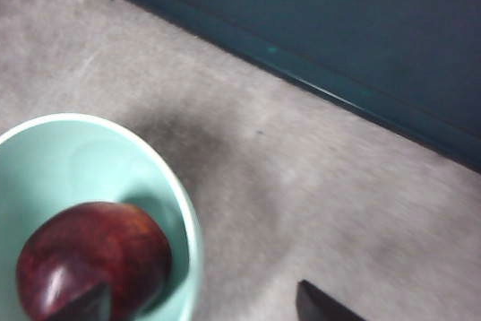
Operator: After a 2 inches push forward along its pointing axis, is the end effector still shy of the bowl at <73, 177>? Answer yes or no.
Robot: Yes
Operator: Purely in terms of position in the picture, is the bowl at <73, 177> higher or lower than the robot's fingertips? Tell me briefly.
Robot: The bowl at <73, 177> is higher in the picture.
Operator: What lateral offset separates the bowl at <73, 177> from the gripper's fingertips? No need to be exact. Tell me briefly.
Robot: 3 inches to the left or so.
